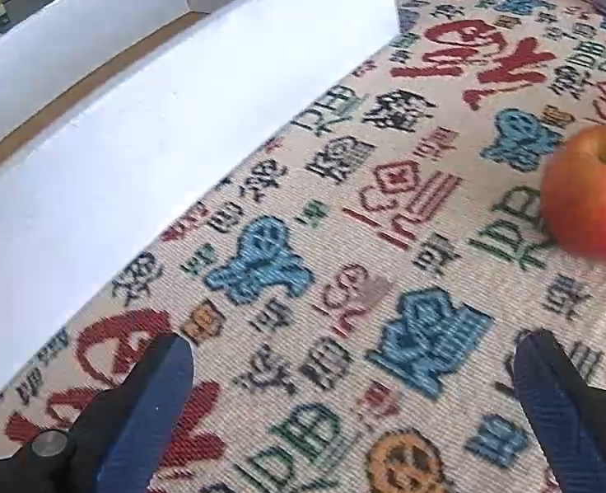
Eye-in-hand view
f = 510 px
i need the depth for the spot at (365, 485) -> roughly 7.3 inches
Depth ordering question: the spot at (273, 468) in front of the spot at (440, 2) relative to the camera? Reply YES or NO. -> YES
Could you tell me how far apart the spot at (254, 321) and the spot at (440, 2) really are? -> roughly 14.7 inches
What distance separates the spot at (338, 183) from the camera? -> roughly 11.9 inches
What is the distance between the camera and the spot at (230, 229)? -> roughly 11.8 inches
Is the gap between the camera and the spot at (282, 34) smaller than 6 inches? Reply YES or NO. -> NO
